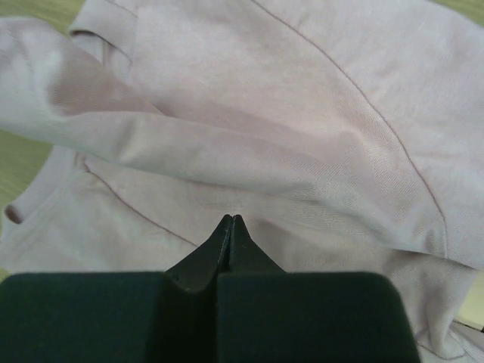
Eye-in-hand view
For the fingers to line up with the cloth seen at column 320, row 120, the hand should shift 4.8 cm right.
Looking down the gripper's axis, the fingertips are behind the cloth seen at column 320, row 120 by 5.0 cm.
